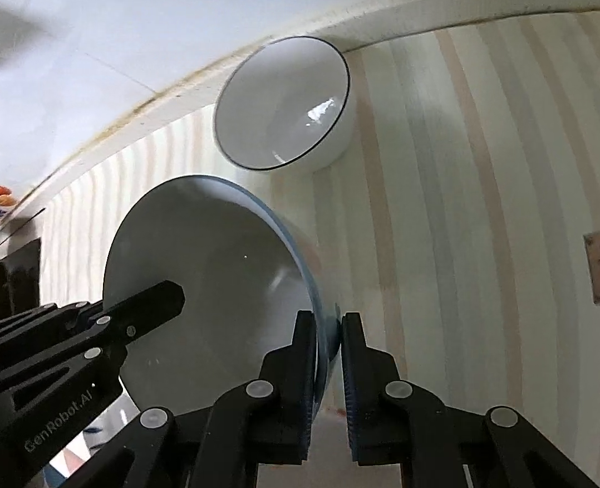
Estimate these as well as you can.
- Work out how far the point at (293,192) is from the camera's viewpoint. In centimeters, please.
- ~28.2 cm
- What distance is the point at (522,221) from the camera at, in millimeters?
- ~202 mm
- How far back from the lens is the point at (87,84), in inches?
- ~10.9 in
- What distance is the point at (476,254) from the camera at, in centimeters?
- ~21.6 cm
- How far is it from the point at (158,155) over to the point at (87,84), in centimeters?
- ~12.5 cm
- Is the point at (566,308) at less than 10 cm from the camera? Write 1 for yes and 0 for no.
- 0
